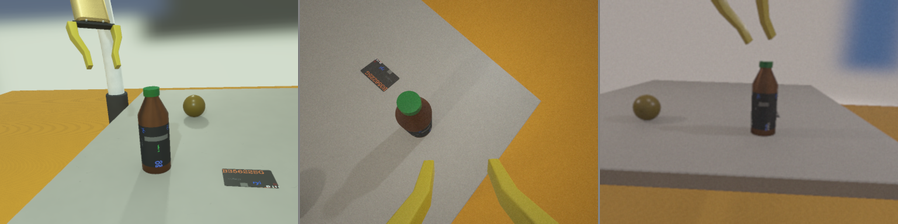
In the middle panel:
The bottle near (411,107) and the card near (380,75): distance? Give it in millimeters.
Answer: Roughly 239 mm.
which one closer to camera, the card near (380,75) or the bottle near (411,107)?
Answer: The bottle.
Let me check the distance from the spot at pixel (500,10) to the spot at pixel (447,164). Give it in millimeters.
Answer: Roughly 2182 mm.
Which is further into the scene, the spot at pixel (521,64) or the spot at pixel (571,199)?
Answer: The spot at pixel (521,64).
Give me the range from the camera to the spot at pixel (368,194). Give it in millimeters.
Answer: Roughly 267 mm.
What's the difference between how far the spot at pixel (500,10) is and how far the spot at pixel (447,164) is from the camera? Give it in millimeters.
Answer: Roughly 1466 mm.
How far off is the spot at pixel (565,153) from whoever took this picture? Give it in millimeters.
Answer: Roughly 1301 mm.
